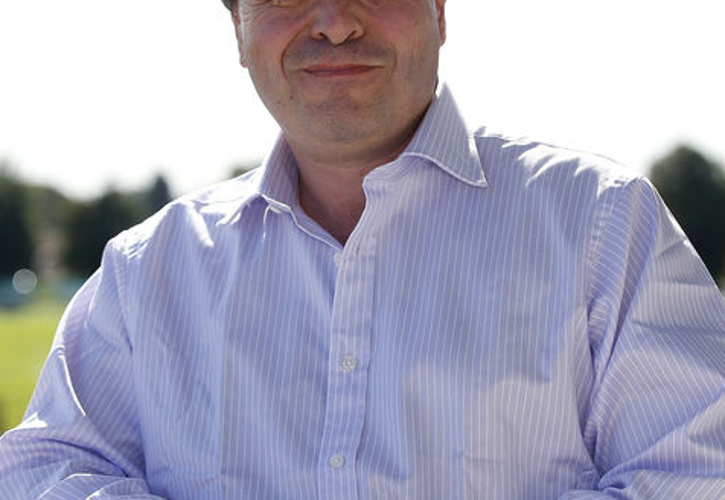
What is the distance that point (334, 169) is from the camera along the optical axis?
1.63 m

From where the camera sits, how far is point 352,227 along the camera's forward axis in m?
1.63

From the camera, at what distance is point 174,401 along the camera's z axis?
4.98ft

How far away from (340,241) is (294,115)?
19 cm

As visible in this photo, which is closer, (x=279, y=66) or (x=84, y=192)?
(x=279, y=66)

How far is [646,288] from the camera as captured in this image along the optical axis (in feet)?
4.46

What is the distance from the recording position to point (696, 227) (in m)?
44.8

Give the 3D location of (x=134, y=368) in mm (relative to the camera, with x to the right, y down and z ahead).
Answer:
(-307, 159, 1553)

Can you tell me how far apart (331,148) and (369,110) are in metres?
0.08

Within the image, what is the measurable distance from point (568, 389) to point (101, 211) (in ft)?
189

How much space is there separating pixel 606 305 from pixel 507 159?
0.28 m

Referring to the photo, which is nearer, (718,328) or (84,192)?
(718,328)

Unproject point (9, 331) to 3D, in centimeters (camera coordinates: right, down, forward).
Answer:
(-1825, 422, 5946)

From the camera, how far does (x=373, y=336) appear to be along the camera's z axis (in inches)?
57.3

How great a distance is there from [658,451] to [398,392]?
12.1 inches

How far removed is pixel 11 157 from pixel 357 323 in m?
68.7

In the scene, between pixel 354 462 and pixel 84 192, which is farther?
pixel 84 192

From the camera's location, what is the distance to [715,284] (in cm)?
141

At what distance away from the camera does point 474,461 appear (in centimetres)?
140

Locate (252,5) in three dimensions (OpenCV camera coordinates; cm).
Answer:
(-15, -33, 158)

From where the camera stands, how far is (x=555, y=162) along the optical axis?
59.9 inches
